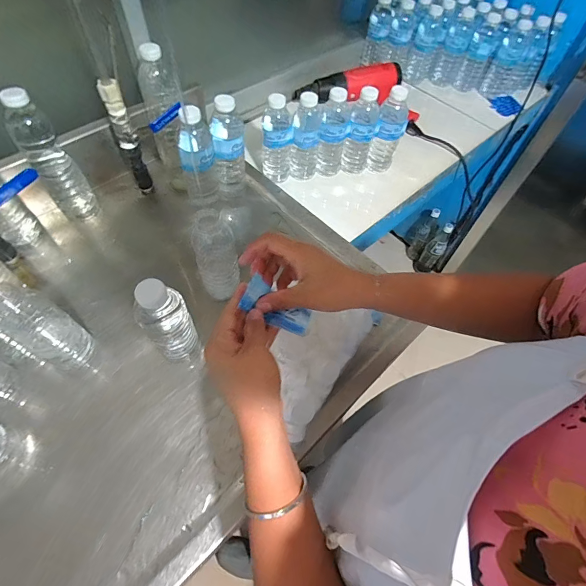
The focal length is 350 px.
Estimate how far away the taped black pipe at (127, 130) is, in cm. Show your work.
Opposite edges: (105, 78), (146, 194)
True size: about 20.1 cm
Size in the image = sqrt((146 - 105)^2 + (194 - 78)^2) = 123 px
Depth = focal length * true size / size in the image = 350 * 20.1 / 123 = 57.2 cm
